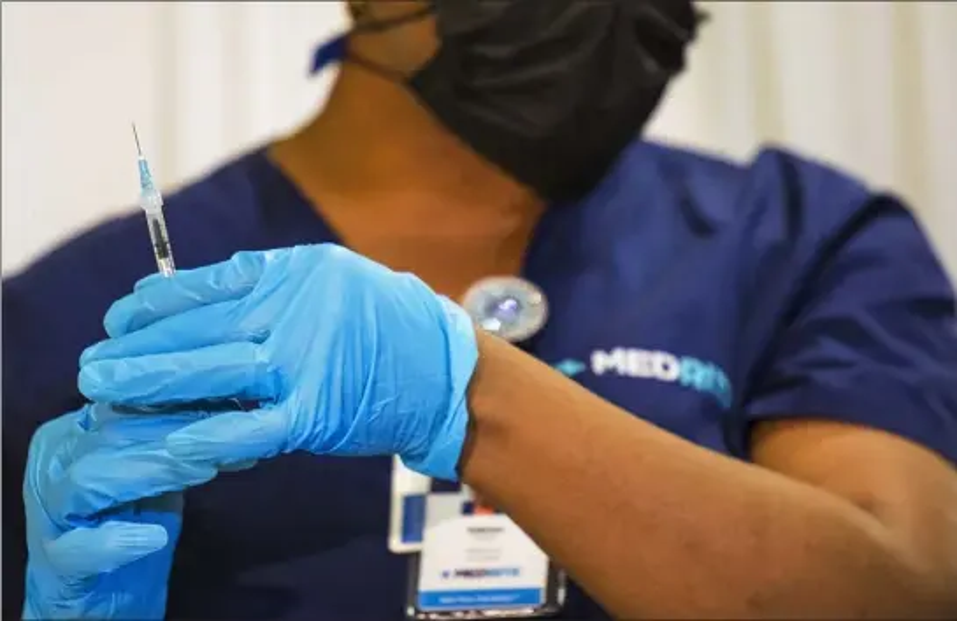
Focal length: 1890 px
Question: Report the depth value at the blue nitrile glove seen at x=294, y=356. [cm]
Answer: roughly 76.1 centimetres

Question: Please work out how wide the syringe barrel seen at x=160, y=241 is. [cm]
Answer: roughly 0.8 centimetres

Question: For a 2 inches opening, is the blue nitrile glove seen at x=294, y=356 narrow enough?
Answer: nope

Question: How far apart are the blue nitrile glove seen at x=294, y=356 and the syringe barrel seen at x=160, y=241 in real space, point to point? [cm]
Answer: roughly 8.5 centimetres

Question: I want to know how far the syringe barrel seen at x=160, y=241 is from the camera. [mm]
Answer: roughly 798 millimetres

